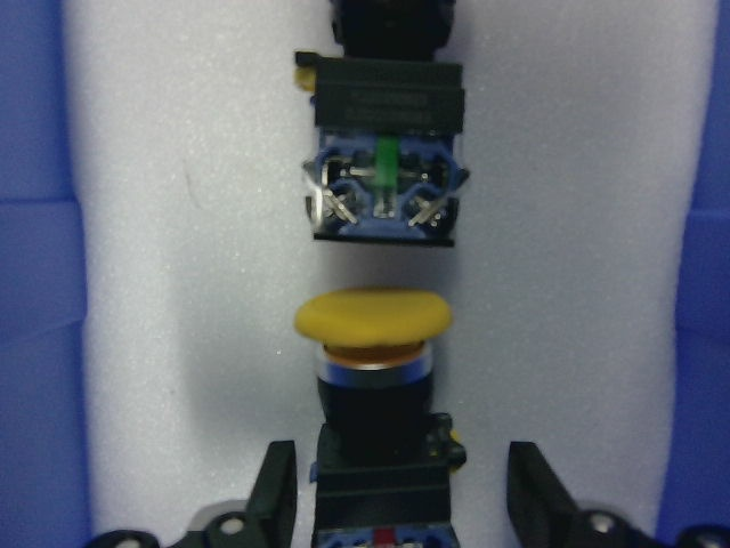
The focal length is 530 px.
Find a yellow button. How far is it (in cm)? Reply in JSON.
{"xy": [371, 316], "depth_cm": 13.6}
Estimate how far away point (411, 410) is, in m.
0.139
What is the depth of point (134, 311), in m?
0.176
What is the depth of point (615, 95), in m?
0.165
